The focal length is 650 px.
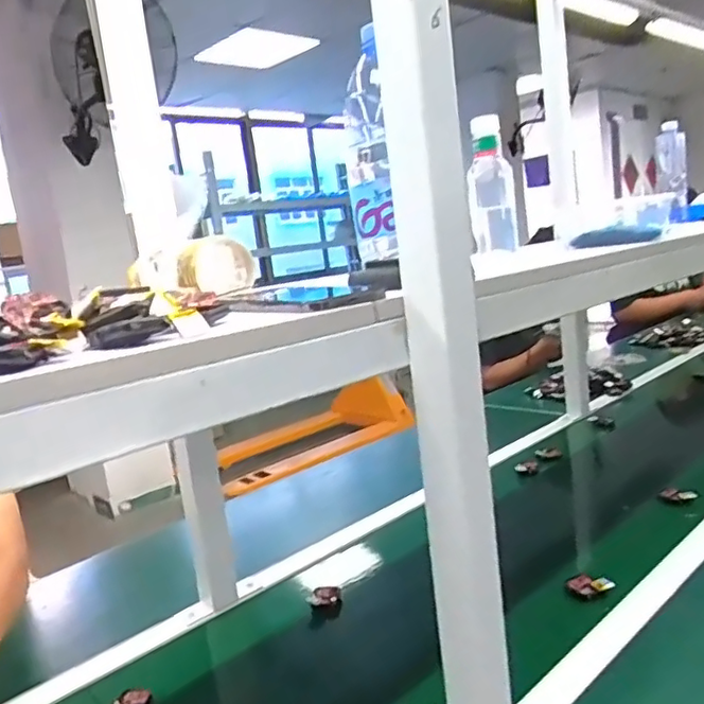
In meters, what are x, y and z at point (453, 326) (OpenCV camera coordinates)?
(0.075, -0.019, 0.484)

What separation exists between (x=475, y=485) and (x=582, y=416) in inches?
37.16

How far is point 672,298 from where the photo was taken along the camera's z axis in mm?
2178

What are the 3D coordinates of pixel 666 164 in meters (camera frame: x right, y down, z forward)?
(0.678, -0.404, 1.403)

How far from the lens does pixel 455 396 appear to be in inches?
19.36

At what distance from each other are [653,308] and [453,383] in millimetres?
2083

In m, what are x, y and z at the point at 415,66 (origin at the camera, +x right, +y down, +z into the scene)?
(0.044, -0.200, 0.455)

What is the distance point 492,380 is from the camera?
6.390 feet

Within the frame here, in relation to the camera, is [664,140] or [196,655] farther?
[664,140]

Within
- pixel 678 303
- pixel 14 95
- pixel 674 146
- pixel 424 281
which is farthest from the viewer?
pixel 14 95

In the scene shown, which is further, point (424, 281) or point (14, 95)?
point (14, 95)

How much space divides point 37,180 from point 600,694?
104.03 inches

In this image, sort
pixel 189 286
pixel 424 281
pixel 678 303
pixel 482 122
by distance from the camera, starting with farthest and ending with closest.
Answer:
pixel 678 303
pixel 482 122
pixel 189 286
pixel 424 281

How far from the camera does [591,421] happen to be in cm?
134.2

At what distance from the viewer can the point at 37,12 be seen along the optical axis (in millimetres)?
2210

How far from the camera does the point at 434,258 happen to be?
0.475 metres

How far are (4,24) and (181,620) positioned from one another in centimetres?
235.7

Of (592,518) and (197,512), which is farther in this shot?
(592,518)

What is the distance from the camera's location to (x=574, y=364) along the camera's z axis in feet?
4.522

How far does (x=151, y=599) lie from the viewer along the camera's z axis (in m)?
2.215

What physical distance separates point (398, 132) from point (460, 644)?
40.9 cm

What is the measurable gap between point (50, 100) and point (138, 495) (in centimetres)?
152.6

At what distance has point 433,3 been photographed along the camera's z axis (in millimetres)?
451
